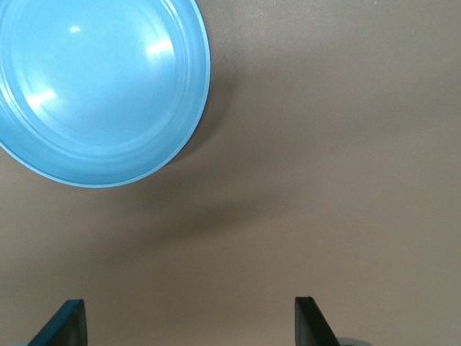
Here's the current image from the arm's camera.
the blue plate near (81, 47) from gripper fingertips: 8.7 inches
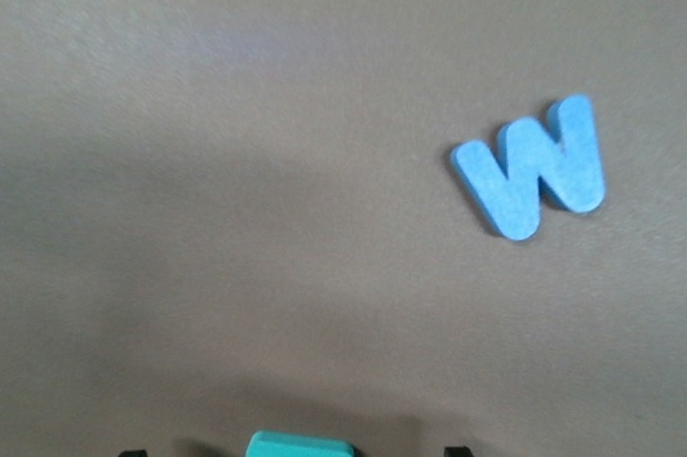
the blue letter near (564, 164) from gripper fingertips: 4.7 inches
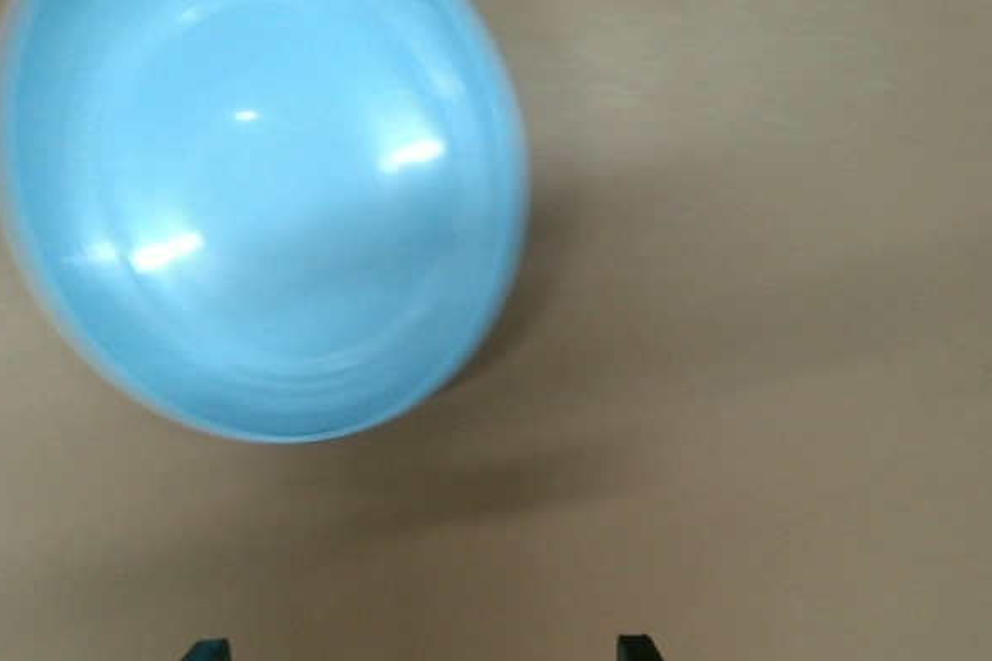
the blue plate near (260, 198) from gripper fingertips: 7.3 inches
